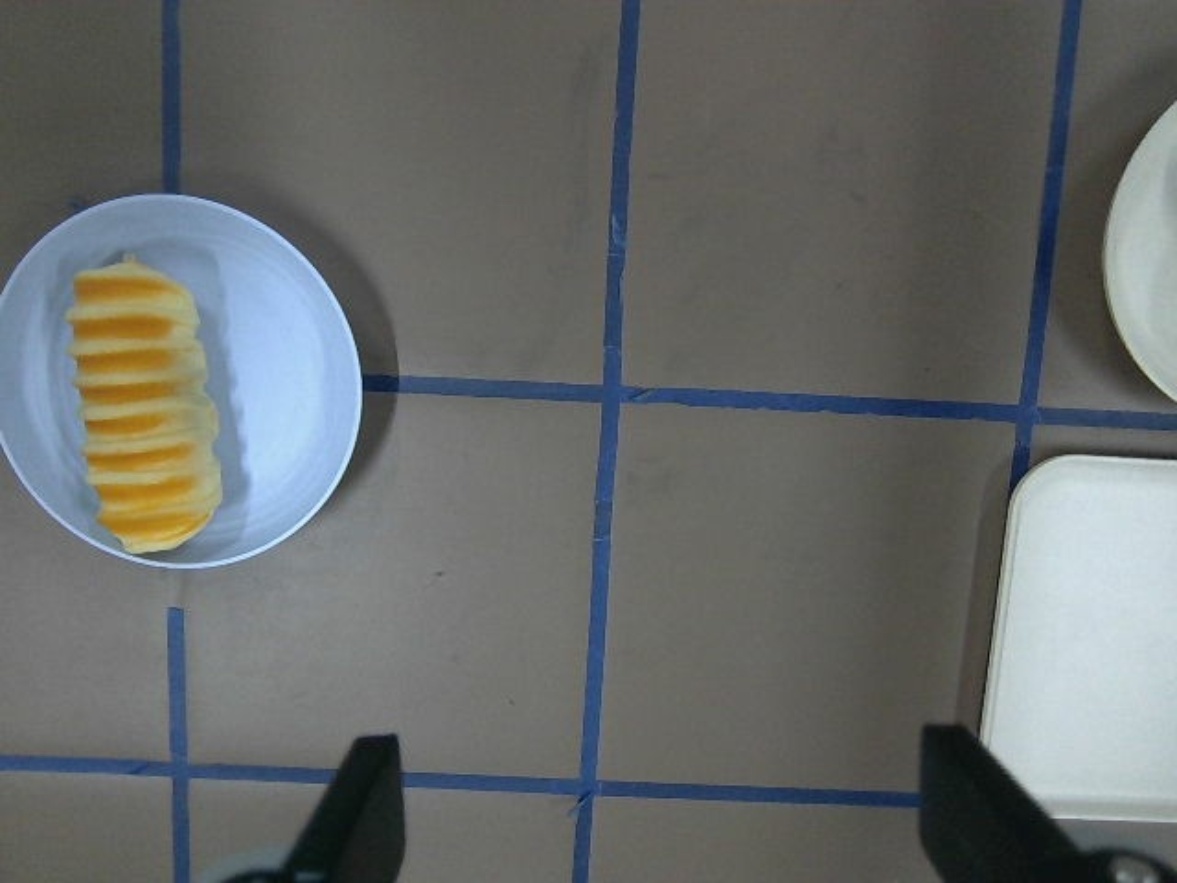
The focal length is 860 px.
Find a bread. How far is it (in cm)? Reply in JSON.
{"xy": [146, 407], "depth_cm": 43.8}
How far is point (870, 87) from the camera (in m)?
0.460
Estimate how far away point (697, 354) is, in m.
0.480
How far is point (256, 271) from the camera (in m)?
0.468
